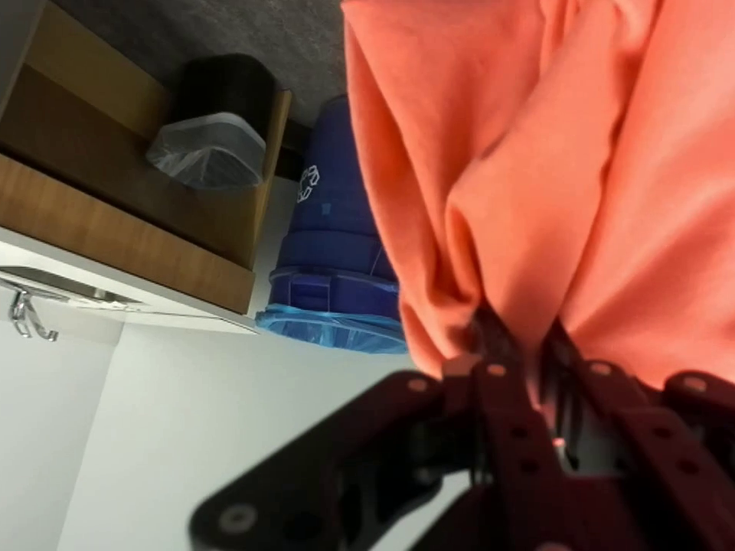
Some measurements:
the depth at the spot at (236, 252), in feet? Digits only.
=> 7.0
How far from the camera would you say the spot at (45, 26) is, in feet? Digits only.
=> 6.1
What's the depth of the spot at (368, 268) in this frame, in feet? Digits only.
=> 6.2
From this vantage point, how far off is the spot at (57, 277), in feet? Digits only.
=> 5.6
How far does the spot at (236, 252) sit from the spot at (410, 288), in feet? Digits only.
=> 6.7
